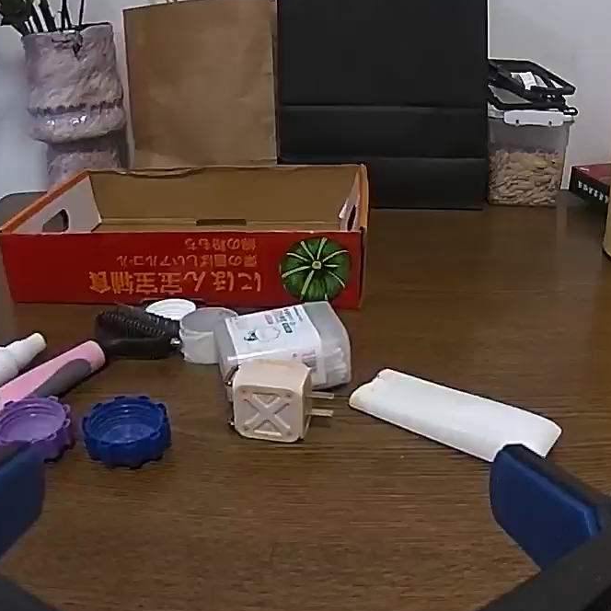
Which direction, right or left, in the image should the blue cap at (x=128, y=429) be carried to place it onto the beige plug cube at (x=270, y=401)?
Right

Seen from the camera, does reaching the blue cap at (x=128, y=429) from its left put the hand between the beige plug cube at (x=270, y=401) and the blue cap at (x=128, y=429)?
No

Which vertical rule-of-thirds line is the red cardboard box at (x=177, y=268) farther from: right or left?
Right

